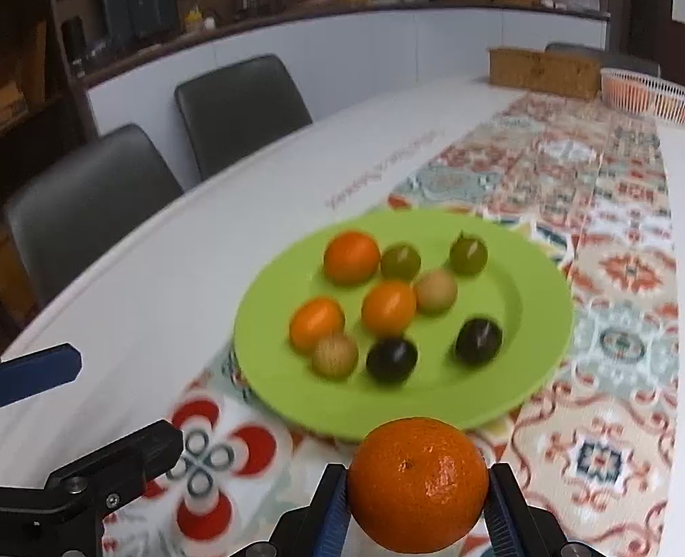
**At what distance from the camera does the surface at x=321, y=376 appear? No need to be exact.**
23 centimetres

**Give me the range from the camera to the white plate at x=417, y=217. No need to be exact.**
not visible

**The surface at x=473, y=330 — depth? No need to be exact.**
22 centimetres

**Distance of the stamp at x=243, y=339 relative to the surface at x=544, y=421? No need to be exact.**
no stamp visible

**How far off is the orange at x=417, y=484 from whoever took this picture? No need to be exact.**
9 centimetres

